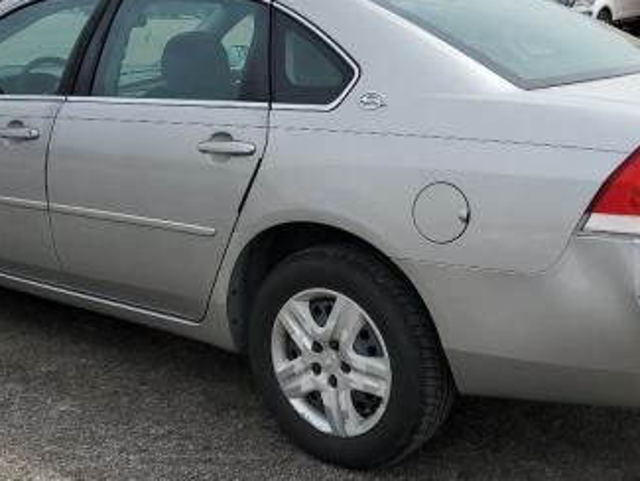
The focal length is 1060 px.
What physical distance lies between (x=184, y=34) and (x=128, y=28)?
0.99ft

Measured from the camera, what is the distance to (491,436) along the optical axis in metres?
3.67

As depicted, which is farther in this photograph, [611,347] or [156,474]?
[156,474]

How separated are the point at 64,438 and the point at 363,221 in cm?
134

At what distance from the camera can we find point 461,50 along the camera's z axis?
325cm

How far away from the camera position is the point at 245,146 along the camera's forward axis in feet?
11.3

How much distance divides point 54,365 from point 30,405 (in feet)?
1.28

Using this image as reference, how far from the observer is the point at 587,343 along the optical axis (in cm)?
285

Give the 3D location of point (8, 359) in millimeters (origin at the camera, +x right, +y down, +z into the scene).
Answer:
(-1279, 489, 4355)

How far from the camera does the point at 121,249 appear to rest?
152 inches

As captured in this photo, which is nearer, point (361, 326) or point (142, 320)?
point (361, 326)

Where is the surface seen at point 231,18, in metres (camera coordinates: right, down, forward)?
(-0.31, -0.78, 3.71)

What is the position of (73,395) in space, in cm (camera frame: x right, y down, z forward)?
(-93, 58, 400)

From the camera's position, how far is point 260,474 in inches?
134

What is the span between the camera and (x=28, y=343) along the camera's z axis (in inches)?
178

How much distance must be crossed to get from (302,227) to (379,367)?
0.52 m

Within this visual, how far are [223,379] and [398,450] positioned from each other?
1.13m

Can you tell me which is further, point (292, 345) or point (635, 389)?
point (292, 345)

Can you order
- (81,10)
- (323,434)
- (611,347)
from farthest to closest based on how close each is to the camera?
1. (81,10)
2. (323,434)
3. (611,347)

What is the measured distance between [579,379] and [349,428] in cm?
77

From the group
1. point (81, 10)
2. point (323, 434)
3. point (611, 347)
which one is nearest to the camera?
point (611, 347)

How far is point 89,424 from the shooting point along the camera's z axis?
375cm

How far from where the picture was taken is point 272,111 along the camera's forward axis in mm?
3435
